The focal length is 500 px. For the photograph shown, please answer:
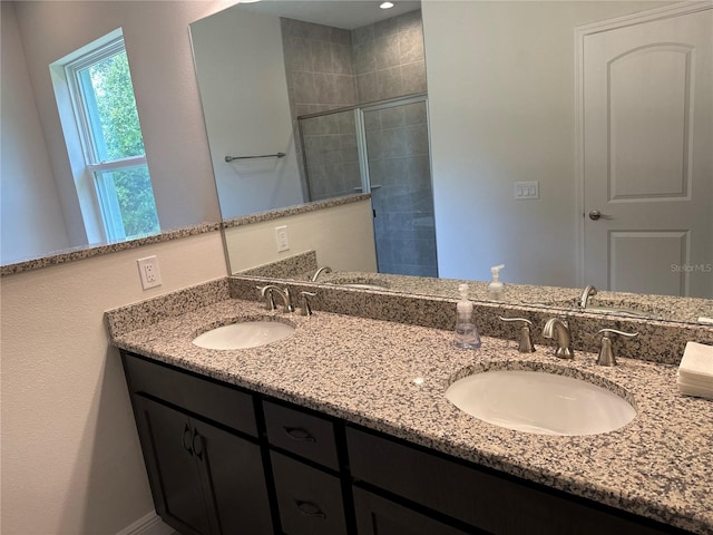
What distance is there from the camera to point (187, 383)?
158cm

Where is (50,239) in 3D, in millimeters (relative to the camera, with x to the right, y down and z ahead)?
(-2104, -195, 3453)

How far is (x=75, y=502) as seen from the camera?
1.76 metres

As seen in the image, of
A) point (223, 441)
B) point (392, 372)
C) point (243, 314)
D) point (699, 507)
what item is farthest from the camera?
point (243, 314)

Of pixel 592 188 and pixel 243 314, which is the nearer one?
pixel 592 188

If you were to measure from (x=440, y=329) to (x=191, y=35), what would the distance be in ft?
5.21

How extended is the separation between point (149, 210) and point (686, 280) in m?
2.88

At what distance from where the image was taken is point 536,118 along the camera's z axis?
4.29 ft

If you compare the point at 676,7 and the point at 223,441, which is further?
the point at 223,441

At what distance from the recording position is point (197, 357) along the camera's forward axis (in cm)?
153

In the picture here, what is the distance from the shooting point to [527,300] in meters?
1.40

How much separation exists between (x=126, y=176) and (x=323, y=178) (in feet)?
6.20

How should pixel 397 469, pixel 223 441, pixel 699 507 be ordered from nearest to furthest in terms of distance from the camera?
pixel 699 507, pixel 397 469, pixel 223 441

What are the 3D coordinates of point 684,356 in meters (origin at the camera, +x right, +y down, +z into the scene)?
(0.69, 0.19, 1.06)

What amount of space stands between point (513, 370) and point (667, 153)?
617mm

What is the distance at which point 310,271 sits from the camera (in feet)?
6.60

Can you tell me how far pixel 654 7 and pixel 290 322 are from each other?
1.39 meters

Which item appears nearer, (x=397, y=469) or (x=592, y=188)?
(x=397, y=469)

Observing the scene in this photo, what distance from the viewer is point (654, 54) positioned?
1.11 meters

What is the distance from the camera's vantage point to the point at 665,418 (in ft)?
3.09

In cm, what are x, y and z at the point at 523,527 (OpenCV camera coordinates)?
(30, 47, 90)

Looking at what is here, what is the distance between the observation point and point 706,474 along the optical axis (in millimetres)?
780

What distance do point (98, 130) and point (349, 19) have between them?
2.37 m
